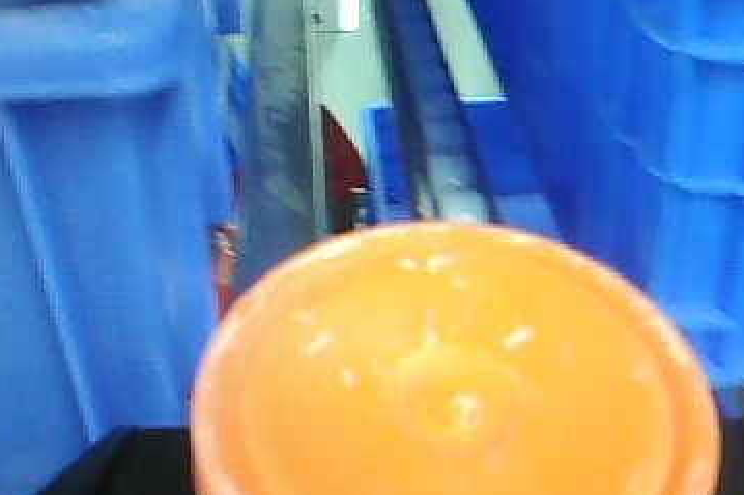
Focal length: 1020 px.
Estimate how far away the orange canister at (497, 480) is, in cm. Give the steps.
True span ≈ 4.2 cm
Endpoints: (195, 480), (713, 480)
Span in the image = 713 − 195 = 518 px
Distance from the camera = focal length × true span ÷ span in the image = 1020 × 4.2 ÷ 518 = 8.3 cm
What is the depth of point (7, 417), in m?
0.294
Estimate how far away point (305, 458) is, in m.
0.082
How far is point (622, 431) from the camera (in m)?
0.086
